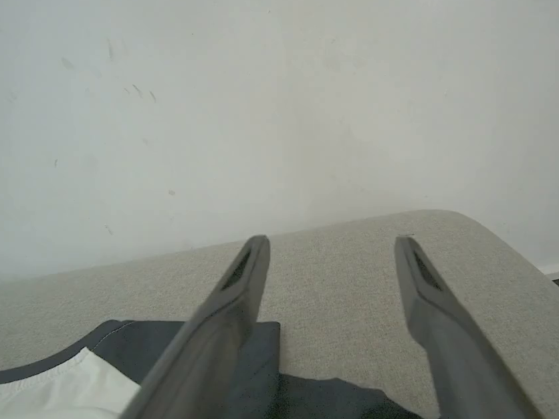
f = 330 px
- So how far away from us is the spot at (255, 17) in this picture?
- 0.452m.
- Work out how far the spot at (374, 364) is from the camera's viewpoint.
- 0.247m.
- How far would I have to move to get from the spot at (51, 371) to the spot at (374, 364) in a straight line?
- 0.268m.
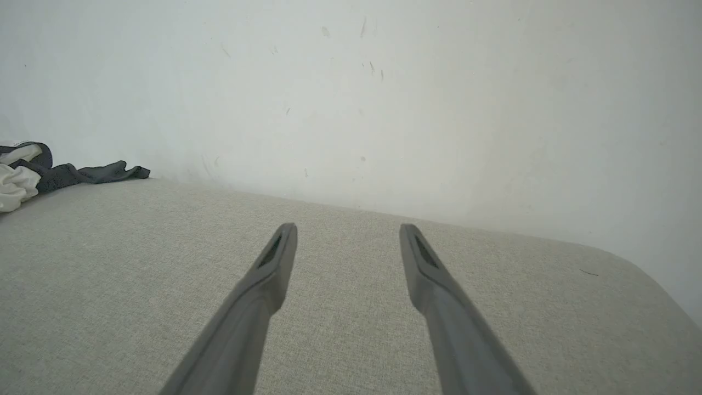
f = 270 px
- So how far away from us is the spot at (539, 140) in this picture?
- 0.434m.
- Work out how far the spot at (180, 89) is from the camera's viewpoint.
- 0.567m.
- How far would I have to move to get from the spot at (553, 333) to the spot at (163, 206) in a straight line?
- 0.527m.
